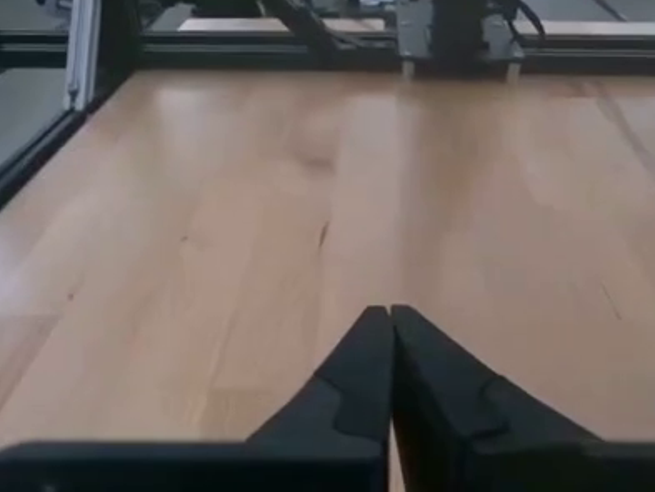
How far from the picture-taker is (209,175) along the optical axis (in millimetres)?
409

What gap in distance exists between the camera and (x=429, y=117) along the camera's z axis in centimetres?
48.1

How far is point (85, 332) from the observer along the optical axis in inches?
11.16

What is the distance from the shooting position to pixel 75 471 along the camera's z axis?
0.109ft

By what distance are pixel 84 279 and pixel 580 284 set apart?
0.289 metres

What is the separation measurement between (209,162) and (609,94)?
0.387 meters

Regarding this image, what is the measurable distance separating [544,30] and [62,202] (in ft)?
1.676

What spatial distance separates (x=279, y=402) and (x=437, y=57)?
420 millimetres

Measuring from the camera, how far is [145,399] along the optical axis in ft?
0.818

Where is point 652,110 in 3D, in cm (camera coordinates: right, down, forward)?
(29.7, -12.4, 48.5)

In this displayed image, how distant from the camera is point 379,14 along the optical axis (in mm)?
671

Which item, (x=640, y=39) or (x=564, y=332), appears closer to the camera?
(x=564, y=332)

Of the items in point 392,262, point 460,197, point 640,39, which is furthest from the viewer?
point 640,39

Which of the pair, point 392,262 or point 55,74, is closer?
point 392,262

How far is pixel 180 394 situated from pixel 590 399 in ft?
0.621

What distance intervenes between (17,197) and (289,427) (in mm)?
398

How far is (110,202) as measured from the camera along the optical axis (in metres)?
0.382

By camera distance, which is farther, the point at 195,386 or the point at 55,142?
the point at 55,142

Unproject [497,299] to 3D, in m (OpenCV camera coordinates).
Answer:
(0.094, 0.030, 0.297)

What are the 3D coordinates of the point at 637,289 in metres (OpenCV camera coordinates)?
(0.176, 0.025, 0.301)

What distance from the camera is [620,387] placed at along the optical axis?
9.80 inches

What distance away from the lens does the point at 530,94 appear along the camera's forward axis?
1.694ft

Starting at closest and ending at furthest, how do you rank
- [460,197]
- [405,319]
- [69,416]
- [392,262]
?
[405,319]
[69,416]
[392,262]
[460,197]
